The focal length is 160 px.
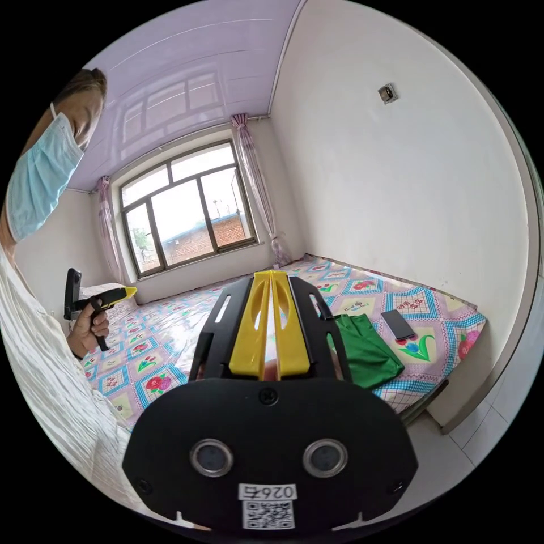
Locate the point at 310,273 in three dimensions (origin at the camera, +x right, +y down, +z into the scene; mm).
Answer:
(377, -1, 1555)

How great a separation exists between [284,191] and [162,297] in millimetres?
2486

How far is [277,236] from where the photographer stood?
220.9 cm

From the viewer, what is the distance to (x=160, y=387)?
18.92 inches

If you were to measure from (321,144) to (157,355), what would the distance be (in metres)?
1.956

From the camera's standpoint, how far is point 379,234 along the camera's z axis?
85.5 centimetres

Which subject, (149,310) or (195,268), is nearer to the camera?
(149,310)

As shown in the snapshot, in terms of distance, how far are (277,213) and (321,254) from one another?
0.854 meters

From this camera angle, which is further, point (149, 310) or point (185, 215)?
point (185, 215)

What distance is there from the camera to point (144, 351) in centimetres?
79.1

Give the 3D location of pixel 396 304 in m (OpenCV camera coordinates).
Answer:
(0.613, 0.151, 0.636)

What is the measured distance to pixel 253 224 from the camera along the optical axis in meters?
2.369

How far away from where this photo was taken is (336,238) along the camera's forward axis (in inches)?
55.35

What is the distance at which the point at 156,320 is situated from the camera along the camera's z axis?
1319 mm

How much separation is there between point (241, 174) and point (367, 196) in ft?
6.404

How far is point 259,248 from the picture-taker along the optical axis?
228.8cm

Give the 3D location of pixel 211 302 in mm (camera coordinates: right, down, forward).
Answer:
(-612, 284, 1489)

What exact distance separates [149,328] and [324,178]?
2098mm

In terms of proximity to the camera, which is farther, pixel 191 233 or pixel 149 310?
pixel 191 233

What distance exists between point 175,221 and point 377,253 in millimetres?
2719

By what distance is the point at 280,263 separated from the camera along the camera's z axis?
226.9 cm
